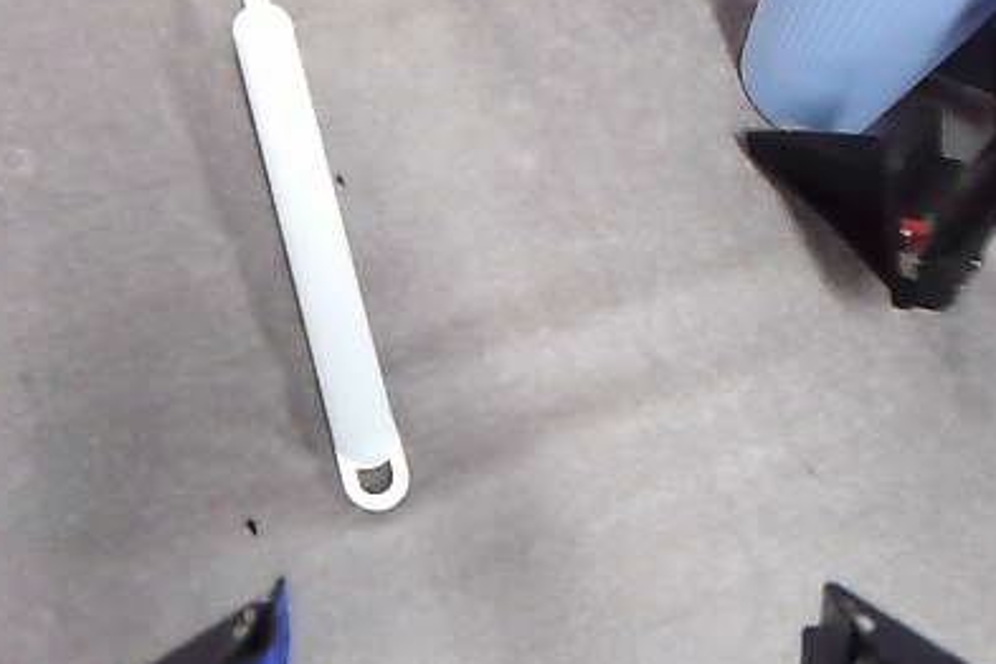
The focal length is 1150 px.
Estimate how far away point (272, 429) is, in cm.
34.4
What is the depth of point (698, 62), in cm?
43.6
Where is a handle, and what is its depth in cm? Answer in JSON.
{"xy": [373, 470], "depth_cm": 34.4}
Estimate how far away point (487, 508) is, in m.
0.349
